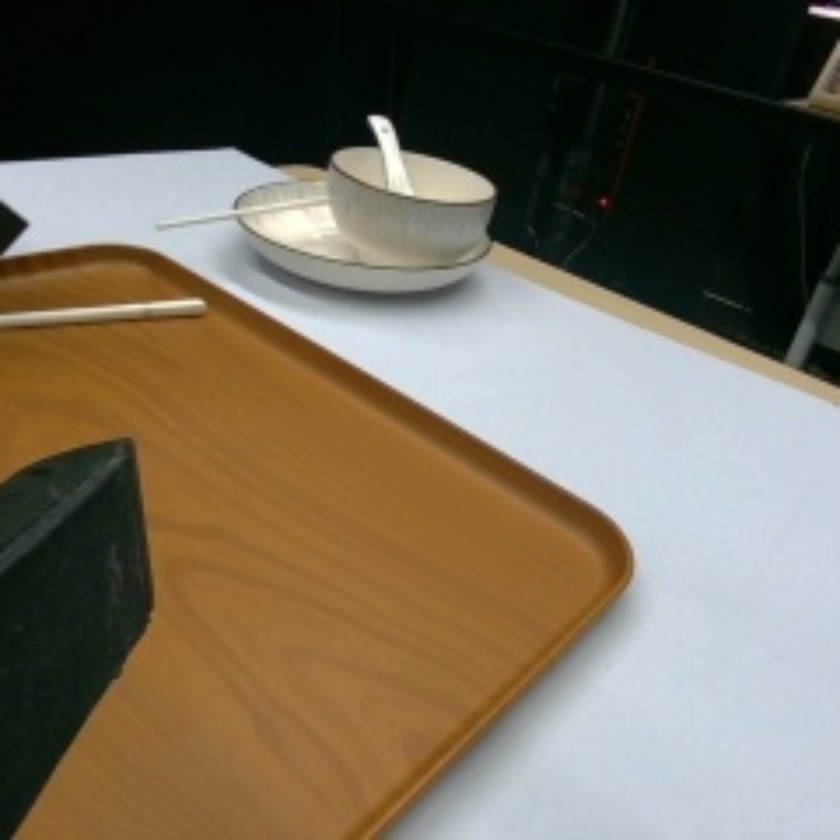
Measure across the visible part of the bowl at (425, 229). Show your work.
Real size ≈ 10.2 cm
Edges: (331, 201), (487, 218)
Size in pixels = sqrt((487 - 331)^2 + (218 - 201)^2) = 157 px
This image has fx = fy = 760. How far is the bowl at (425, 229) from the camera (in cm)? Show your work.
Depth = focal length * real size / size in pixels = 760 * 10.2 / 157 = 49.4 cm
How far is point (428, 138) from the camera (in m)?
2.40
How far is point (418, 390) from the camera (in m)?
0.41
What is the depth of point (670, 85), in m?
1.37
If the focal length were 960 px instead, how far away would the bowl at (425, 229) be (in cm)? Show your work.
Depth = focal length * real size / size in pixels = 960 * 10.2 / 157 = 62.4 cm
